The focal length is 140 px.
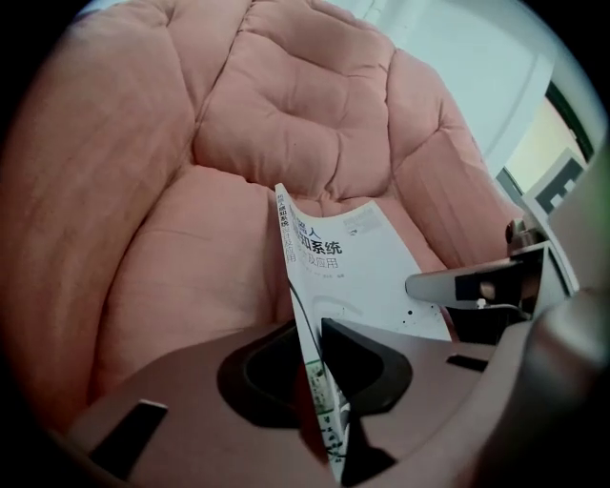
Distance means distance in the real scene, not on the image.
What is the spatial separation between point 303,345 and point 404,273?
0.141m

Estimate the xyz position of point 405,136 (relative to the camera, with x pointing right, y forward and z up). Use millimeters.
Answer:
(204, 222, 223)

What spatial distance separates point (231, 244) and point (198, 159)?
0.132 metres

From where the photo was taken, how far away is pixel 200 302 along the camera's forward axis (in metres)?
0.075

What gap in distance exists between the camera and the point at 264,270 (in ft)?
0.377

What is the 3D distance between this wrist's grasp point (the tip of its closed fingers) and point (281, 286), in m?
0.038

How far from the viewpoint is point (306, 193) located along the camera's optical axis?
0.790 feet

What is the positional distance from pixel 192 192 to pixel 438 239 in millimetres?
321

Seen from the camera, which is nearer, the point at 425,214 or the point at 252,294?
the point at 252,294

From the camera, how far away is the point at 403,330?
0.422ft

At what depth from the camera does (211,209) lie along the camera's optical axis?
10.8cm

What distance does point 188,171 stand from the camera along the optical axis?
0.115 meters

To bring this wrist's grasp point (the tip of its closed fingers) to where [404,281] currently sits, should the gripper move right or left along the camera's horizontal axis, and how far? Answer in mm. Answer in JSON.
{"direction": "right", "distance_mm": 107}

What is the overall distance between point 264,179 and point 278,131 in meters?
0.079

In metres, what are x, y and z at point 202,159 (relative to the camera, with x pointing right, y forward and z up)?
(-0.129, 0.139, 0.104)

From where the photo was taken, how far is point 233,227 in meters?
0.113

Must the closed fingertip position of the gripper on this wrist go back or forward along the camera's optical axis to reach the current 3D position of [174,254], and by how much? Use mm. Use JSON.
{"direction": "back", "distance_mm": 36}

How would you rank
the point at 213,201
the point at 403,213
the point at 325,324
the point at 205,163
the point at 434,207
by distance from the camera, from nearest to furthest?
the point at 325,324 → the point at 213,201 → the point at 205,163 → the point at 434,207 → the point at 403,213

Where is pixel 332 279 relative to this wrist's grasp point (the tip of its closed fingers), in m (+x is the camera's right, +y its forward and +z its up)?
(0.018, 0.037, 0.016)

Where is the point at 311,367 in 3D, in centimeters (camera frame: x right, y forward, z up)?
(0.3, 7.9, -8.3)

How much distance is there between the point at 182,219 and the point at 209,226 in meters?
0.021

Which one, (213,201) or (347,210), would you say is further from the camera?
(347,210)

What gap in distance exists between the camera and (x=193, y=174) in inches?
4.51

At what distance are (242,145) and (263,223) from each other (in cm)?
11.4

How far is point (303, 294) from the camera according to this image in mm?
104

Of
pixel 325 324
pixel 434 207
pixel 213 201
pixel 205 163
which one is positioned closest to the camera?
pixel 325 324
